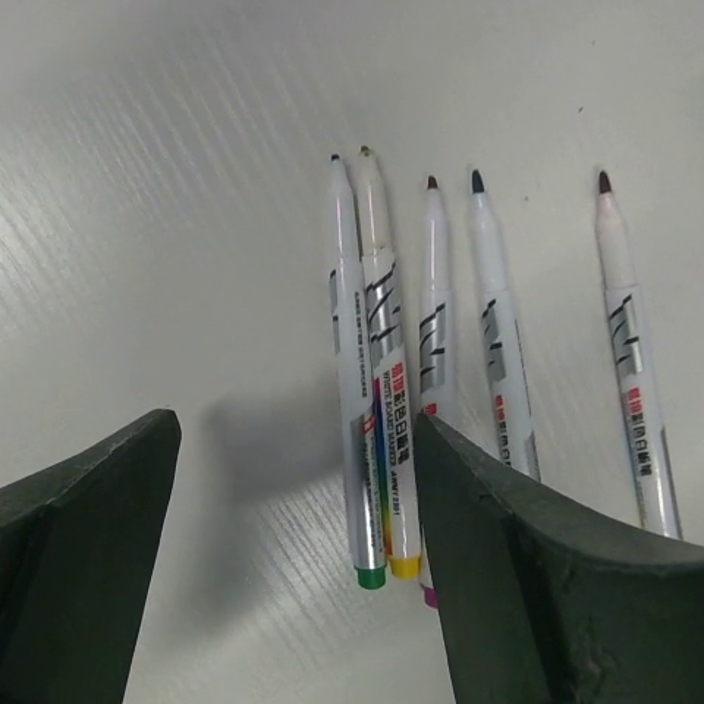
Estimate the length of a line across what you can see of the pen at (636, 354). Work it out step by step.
True span ~ 1.1 cm
Endpoints: (615, 358), (651, 352)
Apparent span = sqrt((651 - 615)**2 + (358 - 352)**2) = 36 px
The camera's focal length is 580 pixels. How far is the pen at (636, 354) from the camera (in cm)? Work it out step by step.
Distance from the camera = focal length * true span / apparent span = 580 * 1.1 / 36 = 17.7 cm
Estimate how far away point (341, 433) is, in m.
0.176
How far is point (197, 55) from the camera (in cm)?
15.8
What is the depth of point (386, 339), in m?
0.172
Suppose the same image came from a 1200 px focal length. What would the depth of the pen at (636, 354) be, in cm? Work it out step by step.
Distance from the camera = focal length * true span / apparent span = 1200 * 1.1 / 36 = 36.7 cm
